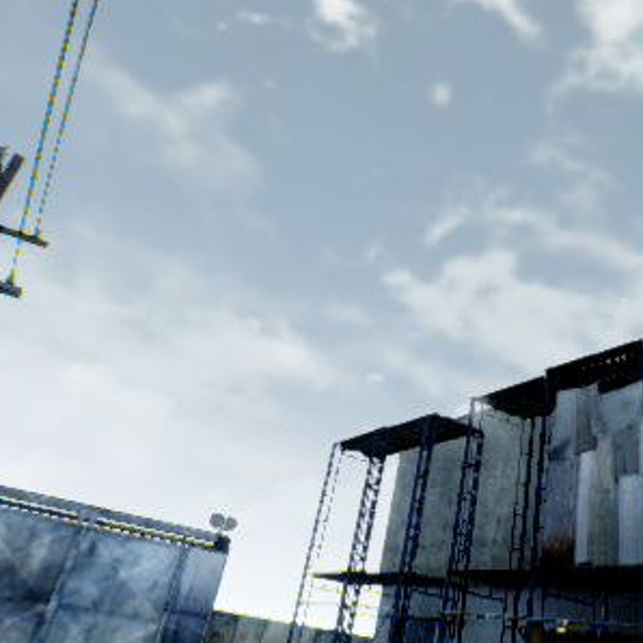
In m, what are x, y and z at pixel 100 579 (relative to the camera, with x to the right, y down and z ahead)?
(-7.88, 9.57, 30.33)

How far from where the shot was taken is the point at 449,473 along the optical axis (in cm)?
2332

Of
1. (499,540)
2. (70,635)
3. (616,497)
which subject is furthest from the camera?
(70,635)

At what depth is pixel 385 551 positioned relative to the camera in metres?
25.6

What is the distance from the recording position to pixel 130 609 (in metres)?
30.5

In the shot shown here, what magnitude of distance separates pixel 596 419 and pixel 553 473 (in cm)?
170

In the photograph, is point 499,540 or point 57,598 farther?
point 57,598

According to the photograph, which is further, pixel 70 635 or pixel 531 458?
pixel 70 635

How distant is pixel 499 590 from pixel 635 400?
8.63 metres

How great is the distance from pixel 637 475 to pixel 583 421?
193cm

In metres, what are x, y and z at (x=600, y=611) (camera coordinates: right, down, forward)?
(6.51, 6.57, 15.80)

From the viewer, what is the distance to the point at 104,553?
3061 cm

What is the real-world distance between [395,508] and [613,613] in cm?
1109

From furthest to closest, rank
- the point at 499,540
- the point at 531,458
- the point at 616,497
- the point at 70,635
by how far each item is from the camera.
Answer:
the point at 70,635 > the point at 499,540 > the point at 531,458 > the point at 616,497

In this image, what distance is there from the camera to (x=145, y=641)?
30429mm

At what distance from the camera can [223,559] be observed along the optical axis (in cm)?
3212

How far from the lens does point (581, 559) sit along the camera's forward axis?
13.1 metres

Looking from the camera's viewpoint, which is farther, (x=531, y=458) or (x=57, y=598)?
(x=57, y=598)

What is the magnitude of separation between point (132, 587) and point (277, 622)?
632cm

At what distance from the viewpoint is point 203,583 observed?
31.6m

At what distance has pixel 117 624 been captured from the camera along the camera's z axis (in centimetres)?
3022

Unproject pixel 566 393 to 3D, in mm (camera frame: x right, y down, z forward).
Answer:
(5606, 1616, 15109)

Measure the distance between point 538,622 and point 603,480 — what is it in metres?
3.09
